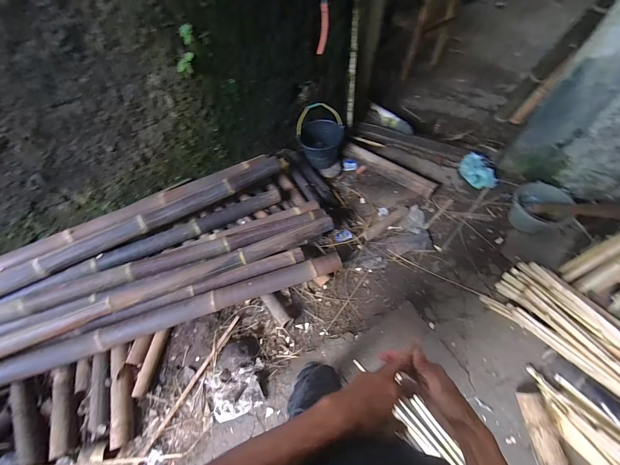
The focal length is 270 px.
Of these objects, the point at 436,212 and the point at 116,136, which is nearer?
the point at 116,136

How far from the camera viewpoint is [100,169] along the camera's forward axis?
1259 mm

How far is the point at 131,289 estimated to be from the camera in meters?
1.15

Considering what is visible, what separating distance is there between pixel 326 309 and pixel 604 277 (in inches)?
45.40

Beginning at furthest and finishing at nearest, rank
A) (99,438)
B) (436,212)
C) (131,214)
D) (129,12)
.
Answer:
1. (436,212)
2. (131,214)
3. (99,438)
4. (129,12)

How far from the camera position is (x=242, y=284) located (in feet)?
3.93

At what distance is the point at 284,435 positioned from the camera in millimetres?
303

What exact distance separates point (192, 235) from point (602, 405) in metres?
1.75

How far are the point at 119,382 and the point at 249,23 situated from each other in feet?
5.14

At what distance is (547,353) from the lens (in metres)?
1.05

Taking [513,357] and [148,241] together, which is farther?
[148,241]

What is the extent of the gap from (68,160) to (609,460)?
230.2 centimetres

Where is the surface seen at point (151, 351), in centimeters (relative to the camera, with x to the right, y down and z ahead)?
(-68.3, 51.4, 116.9)

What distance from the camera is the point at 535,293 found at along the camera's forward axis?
1.13 metres

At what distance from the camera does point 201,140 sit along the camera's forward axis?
141.1 cm

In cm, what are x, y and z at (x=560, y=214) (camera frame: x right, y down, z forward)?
(115.3, -8.3, 125.1)

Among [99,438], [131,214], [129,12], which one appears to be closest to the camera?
[129,12]

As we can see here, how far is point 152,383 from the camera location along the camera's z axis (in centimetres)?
114.4

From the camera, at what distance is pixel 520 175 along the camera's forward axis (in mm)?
1454

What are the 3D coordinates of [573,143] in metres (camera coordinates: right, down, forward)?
(1.172, -0.393, 1.207)

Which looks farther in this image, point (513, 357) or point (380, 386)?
point (513, 357)

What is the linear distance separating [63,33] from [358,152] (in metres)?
1.38

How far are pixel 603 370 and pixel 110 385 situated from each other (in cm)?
190.0
